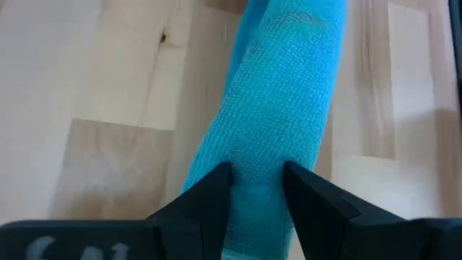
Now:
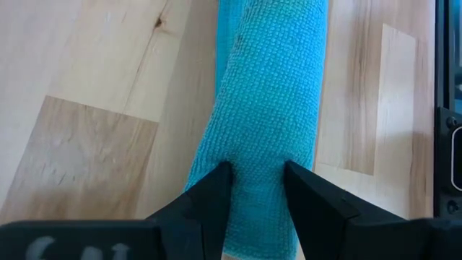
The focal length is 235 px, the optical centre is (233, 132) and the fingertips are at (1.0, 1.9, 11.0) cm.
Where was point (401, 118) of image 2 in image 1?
[420, 97]
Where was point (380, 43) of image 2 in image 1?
[386, 25]
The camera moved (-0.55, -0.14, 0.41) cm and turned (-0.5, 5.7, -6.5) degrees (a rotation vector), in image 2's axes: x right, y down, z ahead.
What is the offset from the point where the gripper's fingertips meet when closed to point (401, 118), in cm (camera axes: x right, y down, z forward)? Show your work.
In image 1: (420, 97)
Lens distortion: small
Without the rotation = (420, 97) rotated by (0.5, -5.7, 6.5) degrees = (387, 116)
Shift in x = 387 - 401 = -14 px
Pixels from centre = 387 - 233 = 154 px
Depth = (focal length × move right - pixels from centre × move ahead) / shift = (235 × (-0.55) - 154 × 0.41) / (-14) = (-129.25 - 63.14) / (-14) = -192.39 / (-14) = 13.7 cm
Right of the camera ≈ 10.0 cm
Down from the camera ≈ -0.8 cm
Offset = (right, down, depth) - fingertips = (10.0, -0.8, 13.7) - (1.0, 1.9, 11.0) = (9.0, -2.7, 2.7) cm
Between the fingers? no
